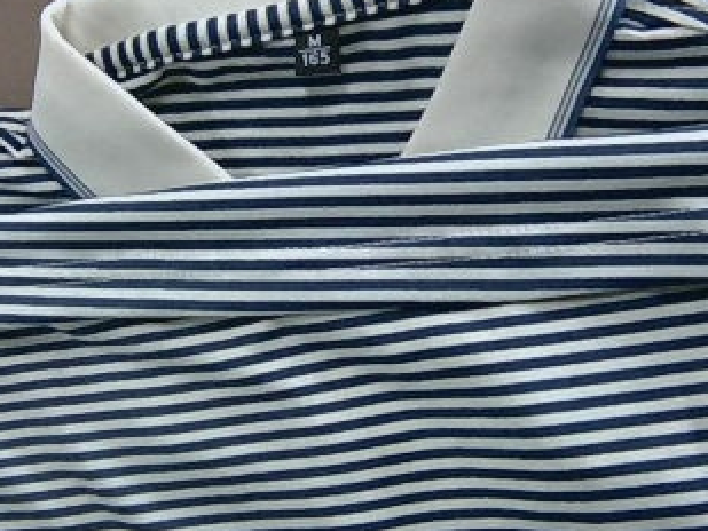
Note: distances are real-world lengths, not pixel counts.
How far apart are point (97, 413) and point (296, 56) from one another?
128 millimetres

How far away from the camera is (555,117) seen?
29.5 centimetres

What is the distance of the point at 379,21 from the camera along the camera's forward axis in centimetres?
31.1

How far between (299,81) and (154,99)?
4.8 cm

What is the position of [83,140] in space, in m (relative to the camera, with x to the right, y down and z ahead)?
(-0.084, -0.039, 0.326)

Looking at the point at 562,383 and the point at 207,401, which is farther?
the point at 207,401

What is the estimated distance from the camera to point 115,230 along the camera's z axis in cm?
32.3

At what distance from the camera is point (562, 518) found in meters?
0.30

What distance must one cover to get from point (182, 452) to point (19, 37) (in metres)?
0.15

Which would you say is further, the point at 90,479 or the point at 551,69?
the point at 90,479

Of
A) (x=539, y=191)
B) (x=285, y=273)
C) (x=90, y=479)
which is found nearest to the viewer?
(x=539, y=191)

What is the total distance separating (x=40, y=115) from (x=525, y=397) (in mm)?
172

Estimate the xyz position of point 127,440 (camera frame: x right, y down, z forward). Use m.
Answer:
(-0.071, 0.055, 0.332)

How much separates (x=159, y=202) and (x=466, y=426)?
4.41 inches

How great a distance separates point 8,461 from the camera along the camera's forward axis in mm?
345

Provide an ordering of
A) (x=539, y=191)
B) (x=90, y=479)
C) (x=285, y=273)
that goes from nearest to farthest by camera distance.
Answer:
1. (x=539, y=191)
2. (x=285, y=273)
3. (x=90, y=479)

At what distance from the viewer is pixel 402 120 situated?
314 millimetres

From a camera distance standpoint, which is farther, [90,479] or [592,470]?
[90,479]

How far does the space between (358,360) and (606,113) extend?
0.327 ft

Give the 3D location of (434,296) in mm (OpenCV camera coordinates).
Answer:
(23, 9, 301)

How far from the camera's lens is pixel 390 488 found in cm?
31.2

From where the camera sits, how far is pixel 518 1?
0.29 m

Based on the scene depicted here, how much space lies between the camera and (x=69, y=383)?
0.34m
